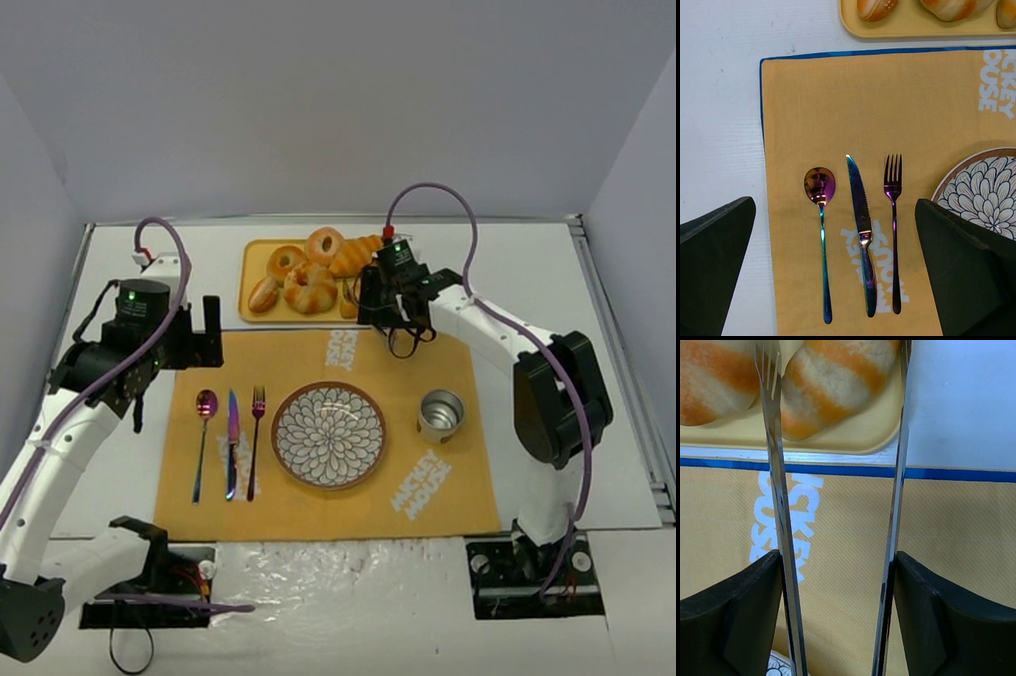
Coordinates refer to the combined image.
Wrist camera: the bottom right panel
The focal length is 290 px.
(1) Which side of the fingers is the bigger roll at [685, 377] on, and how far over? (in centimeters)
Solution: left 9.8cm
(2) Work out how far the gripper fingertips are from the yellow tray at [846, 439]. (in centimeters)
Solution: 10.4cm
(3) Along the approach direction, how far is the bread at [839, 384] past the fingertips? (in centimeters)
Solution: 9.5cm
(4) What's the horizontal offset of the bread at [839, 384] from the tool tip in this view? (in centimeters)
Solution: right 0.1cm
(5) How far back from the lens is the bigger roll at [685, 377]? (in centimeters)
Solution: 18.5cm
